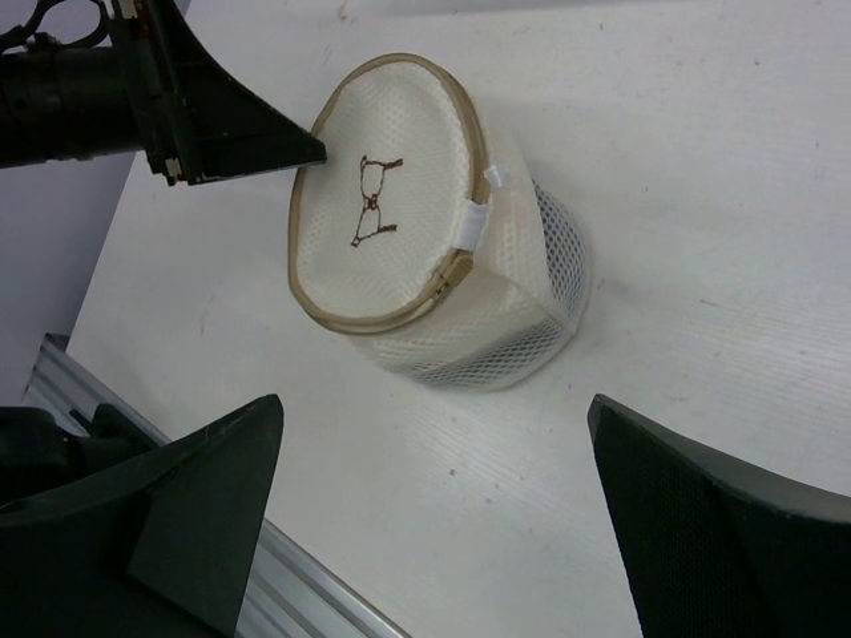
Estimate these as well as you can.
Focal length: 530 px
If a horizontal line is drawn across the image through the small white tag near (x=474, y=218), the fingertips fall below it.
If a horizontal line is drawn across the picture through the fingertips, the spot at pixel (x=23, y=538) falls below it.
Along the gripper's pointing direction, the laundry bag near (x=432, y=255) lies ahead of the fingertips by 11.4 cm.
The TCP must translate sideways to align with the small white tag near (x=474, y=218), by 2.0 cm right.
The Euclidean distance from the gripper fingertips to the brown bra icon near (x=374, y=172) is 19.4 cm.
